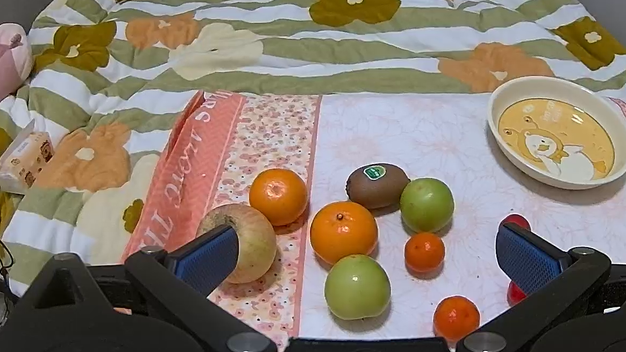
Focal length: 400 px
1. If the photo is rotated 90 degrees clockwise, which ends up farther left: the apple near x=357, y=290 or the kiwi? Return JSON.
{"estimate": "the apple"}
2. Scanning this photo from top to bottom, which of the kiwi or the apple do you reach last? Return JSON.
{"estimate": "the apple"}
